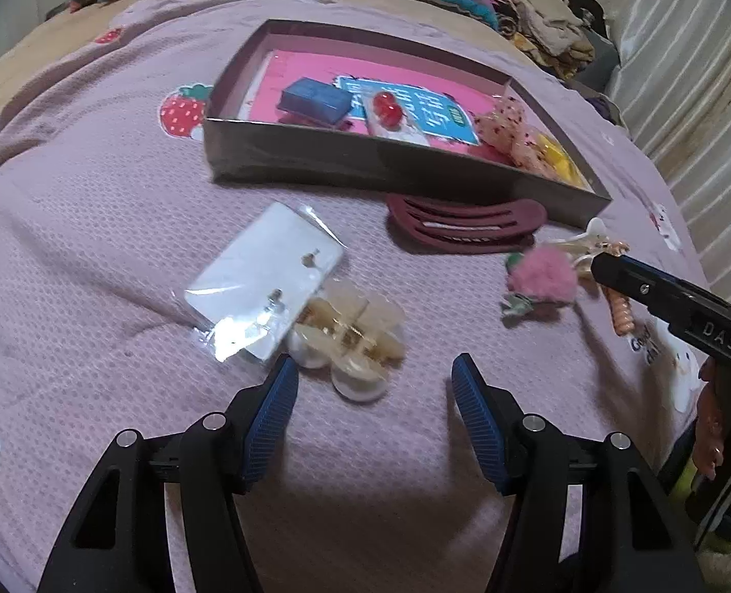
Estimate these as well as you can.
Q: Compute the depth of the surface at (191, 90) in camera coordinates. [centimeters] Digits only.
A: 18.3
Q: At what distance from the camera does the surface at (540, 395) appear (centimeters)? Digits only.
A: 14.0
Q: Guess how far the surface at (364, 129) is from the lens. [centimeters] Digits only.
A: 20.2
Q: ok so the surface at (332, 339) and the surface at (486, 66), which one is further away from the camera in this shot
A: surface at (486, 66)
Q: From where this photo was taken, how far away is the surface at (154, 423) (centimeters)? Digits only.
A: 9.3
Q: Calculate the distance from the surface at (191, 90) to the surface at (486, 66). [centimeters] Digits only.
A: 32.9
Q: Please tell me the depth of the surface at (128, 274) as seen from the camera. [centimeters] Digits only.
A: 11.1
